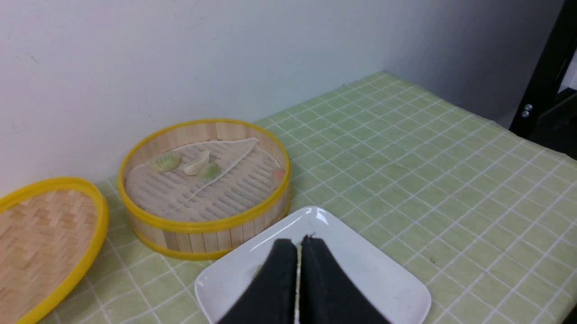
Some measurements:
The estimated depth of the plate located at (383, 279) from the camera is 54.8 cm.
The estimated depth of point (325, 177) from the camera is 71.7 cm.
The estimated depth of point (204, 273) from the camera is 52.8 cm.
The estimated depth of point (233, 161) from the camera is 70.1 cm.
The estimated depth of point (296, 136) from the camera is 81.7 cm.
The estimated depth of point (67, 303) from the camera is 52.3 cm.
